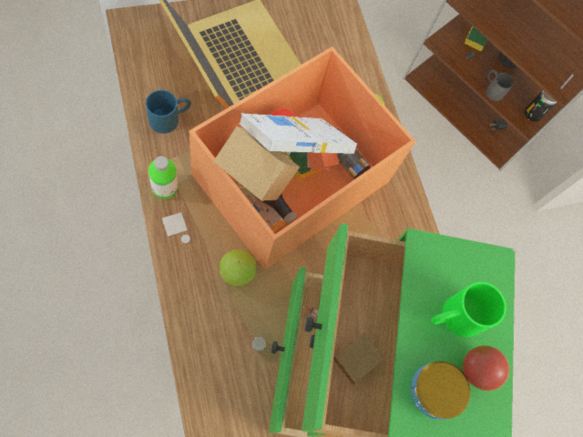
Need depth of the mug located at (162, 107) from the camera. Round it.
Approx. 155cm

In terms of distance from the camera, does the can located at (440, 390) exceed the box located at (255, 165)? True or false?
False

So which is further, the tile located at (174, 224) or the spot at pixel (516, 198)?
The spot at pixel (516, 198)

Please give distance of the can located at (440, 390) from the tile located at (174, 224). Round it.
Approx. 77cm

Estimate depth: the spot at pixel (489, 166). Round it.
Approx. 250cm

